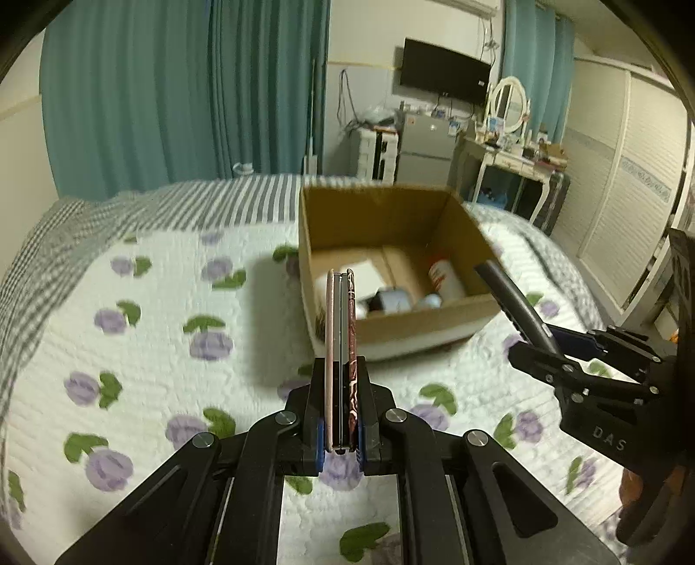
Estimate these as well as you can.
**Question:** Where in the image do you see the open cardboard carton, and how far from the camera (in mm)?
**Answer:** (439, 317), 227 millimetres

**Question:** Looking at this photo, what's the depth of the spot at pixel (350, 140)?
**Answer:** 1713 millimetres

**Question:** distance camera the spot at pixel (272, 159)
**Answer:** 1973 millimetres

**Question:** At which pixel can you see a small fridge, and how far away, in mm?
**Answer:** (424, 148), 1541 millimetres

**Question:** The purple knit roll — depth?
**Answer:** I can't see the purple knit roll here.

